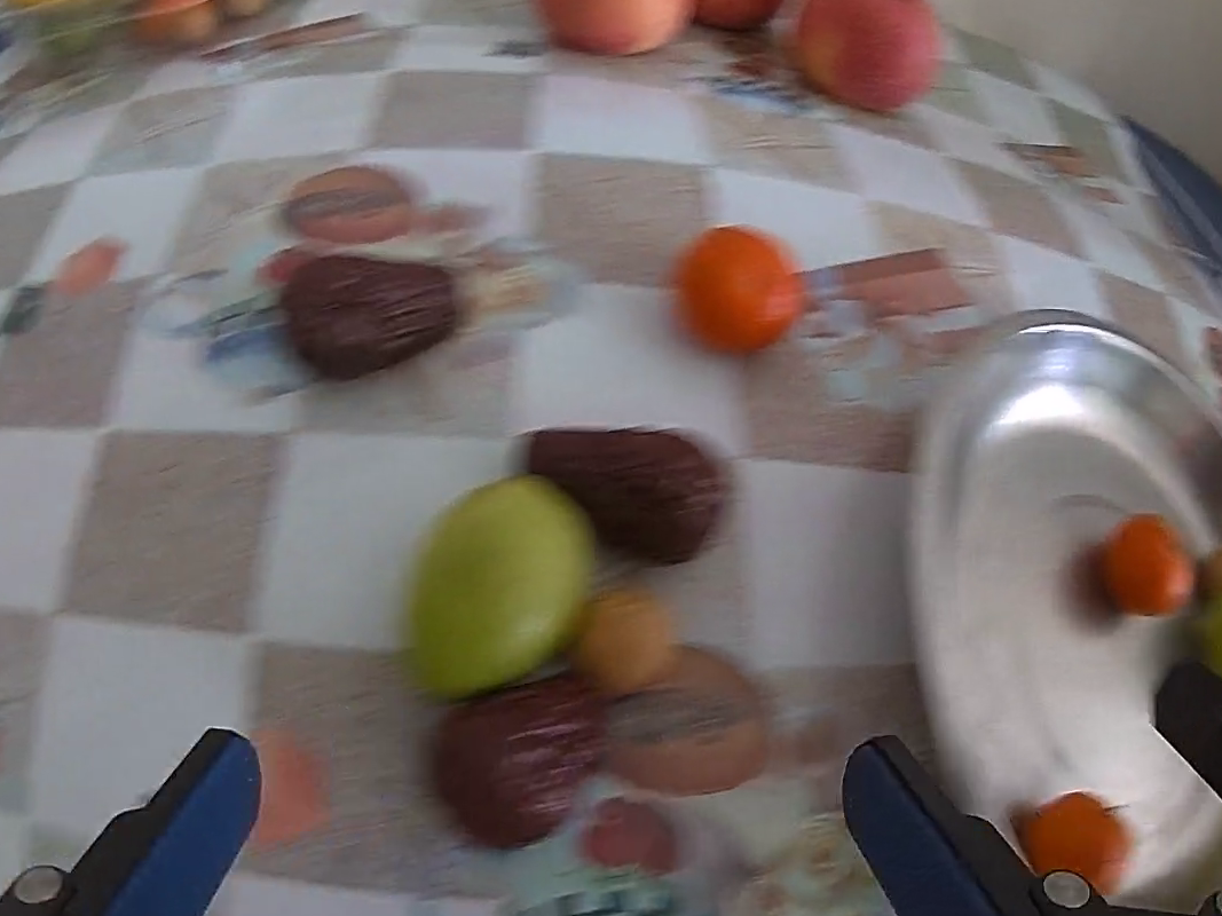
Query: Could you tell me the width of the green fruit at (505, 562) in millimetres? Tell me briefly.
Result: 38 mm, roughly.
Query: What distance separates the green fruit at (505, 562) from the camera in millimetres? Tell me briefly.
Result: It's 148 mm away.
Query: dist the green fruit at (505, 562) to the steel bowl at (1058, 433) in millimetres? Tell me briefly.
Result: Just about 216 mm.
